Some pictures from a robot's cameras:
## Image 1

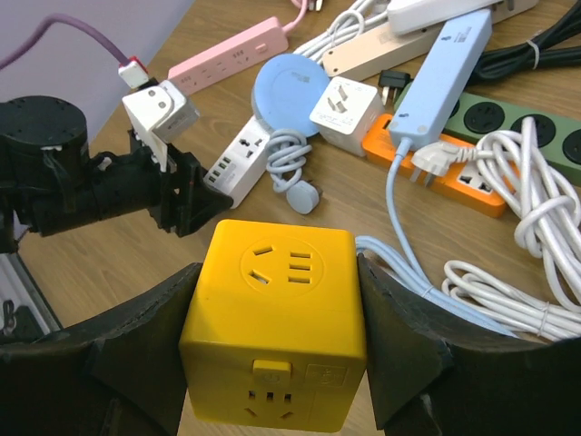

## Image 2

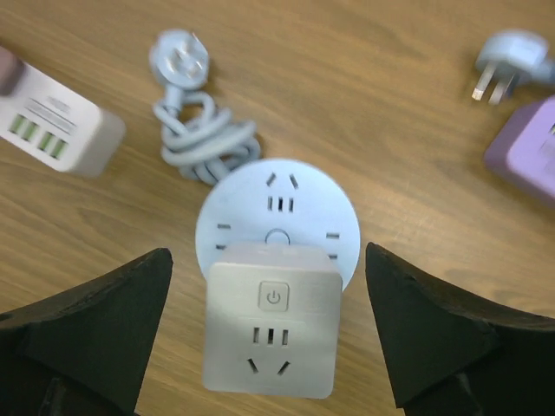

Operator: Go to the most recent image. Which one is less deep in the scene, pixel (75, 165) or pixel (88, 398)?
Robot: pixel (88, 398)
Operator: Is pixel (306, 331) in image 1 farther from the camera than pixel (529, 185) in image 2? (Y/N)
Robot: N
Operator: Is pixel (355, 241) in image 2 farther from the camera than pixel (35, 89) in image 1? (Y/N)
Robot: N
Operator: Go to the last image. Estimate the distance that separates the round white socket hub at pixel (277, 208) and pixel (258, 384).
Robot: 101 millimeters
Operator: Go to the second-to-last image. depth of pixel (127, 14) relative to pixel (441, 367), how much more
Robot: 618 millimeters
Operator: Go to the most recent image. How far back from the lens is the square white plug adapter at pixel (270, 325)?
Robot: 128 millimeters
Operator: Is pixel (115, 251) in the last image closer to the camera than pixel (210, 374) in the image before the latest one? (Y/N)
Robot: N
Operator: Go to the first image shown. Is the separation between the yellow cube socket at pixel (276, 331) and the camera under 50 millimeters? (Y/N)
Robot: N
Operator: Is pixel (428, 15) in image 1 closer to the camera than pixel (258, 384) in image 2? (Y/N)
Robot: N
